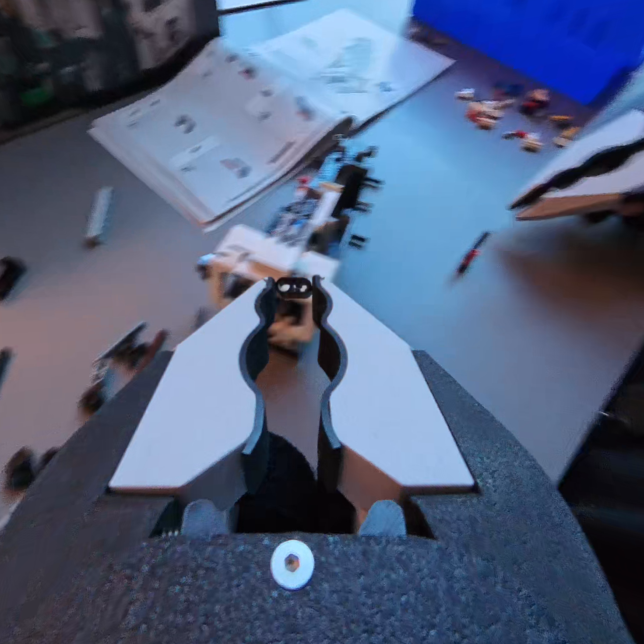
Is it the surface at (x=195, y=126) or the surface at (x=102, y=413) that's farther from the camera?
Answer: the surface at (x=195, y=126)
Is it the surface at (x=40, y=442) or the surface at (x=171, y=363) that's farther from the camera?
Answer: the surface at (x=40, y=442)
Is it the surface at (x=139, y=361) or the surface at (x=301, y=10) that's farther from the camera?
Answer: the surface at (x=301, y=10)
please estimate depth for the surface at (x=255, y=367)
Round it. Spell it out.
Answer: ten centimetres
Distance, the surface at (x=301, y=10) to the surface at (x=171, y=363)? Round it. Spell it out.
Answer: fifty-seven centimetres
